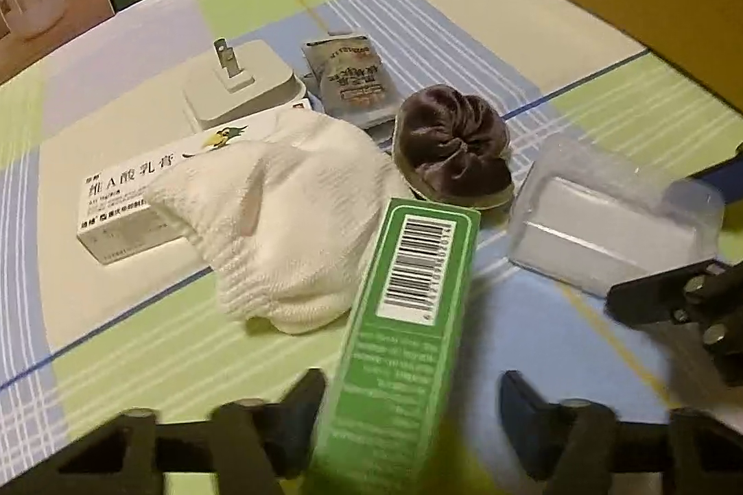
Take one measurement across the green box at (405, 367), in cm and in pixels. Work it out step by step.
Physical size: about 3.0 cm
Opposite edges: (342, 350), (449, 380)
Size in pixels = sqrt((449 - 342)^2 + (380 - 350)^2) = 111 px
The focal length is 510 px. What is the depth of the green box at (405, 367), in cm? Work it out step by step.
Depth = focal length * physical size / size in pixels = 510 * 3.0 / 111 = 13.8 cm
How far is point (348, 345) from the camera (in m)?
0.14
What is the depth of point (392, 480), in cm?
11.5
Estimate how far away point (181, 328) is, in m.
0.20
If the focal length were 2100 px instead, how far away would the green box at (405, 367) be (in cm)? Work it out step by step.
Depth = focal length * physical size / size in pixels = 2100 * 3.0 / 111 = 56.8 cm
